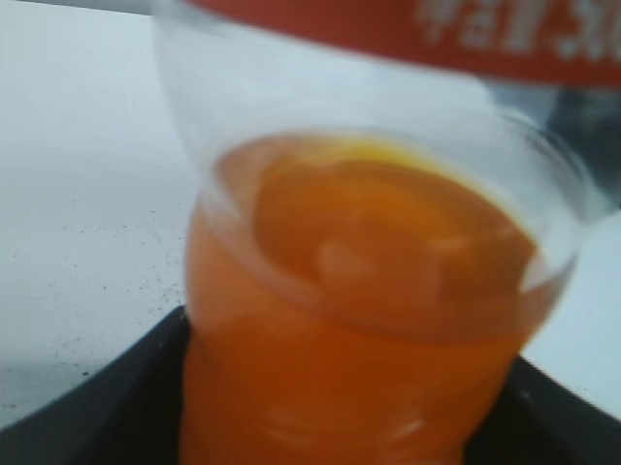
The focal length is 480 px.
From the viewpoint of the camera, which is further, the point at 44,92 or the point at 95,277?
the point at 44,92

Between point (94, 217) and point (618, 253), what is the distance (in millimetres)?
232

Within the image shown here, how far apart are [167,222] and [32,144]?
0.09m

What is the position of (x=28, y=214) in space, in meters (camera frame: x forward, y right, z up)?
(0.192, -0.112, 0.001)

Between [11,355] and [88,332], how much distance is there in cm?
2.1

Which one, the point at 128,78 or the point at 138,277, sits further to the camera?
the point at 128,78

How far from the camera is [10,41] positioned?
34.2 centimetres

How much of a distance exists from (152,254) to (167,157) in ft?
0.24

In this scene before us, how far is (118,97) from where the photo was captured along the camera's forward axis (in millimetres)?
289

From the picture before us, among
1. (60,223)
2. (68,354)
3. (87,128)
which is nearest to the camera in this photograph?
(68,354)

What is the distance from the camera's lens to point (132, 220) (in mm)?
196

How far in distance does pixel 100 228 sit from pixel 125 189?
2.9 centimetres

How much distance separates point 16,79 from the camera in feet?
0.95

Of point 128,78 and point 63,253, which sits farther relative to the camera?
point 128,78

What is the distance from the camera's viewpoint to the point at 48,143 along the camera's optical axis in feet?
0.77

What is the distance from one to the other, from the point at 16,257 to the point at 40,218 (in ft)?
0.08

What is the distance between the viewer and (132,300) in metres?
0.16

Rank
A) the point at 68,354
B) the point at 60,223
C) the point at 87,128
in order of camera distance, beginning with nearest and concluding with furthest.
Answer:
the point at 68,354
the point at 60,223
the point at 87,128

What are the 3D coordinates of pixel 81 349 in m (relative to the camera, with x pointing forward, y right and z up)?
(0.144, -0.069, -0.040)

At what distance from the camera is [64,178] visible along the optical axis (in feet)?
0.70

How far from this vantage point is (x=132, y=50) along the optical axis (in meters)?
0.35

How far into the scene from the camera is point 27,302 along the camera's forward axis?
0.16m

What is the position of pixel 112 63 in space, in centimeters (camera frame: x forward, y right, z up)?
(32.8, -13.5, 10.5)
